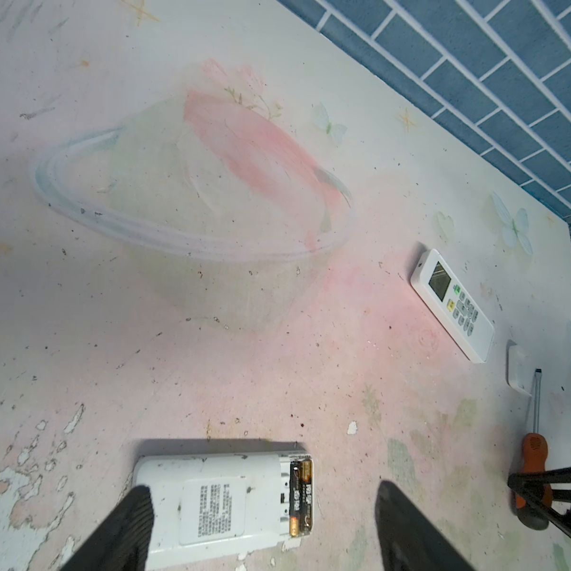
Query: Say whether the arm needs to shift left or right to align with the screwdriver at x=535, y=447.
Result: right
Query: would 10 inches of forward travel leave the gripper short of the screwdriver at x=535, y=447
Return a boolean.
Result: false
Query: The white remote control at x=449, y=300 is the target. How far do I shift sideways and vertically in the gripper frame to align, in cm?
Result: 21.4 centimeters to the right; 6.1 centimeters down
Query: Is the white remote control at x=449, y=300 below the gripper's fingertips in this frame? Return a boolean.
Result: false
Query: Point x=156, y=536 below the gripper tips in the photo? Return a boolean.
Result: true
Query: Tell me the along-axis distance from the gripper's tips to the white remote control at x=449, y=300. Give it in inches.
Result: about 10.2 inches
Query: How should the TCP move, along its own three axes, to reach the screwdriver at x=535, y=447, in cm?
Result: 33.3 centimeters to the right; 21.8 centimeters down; 20.9 centimeters forward
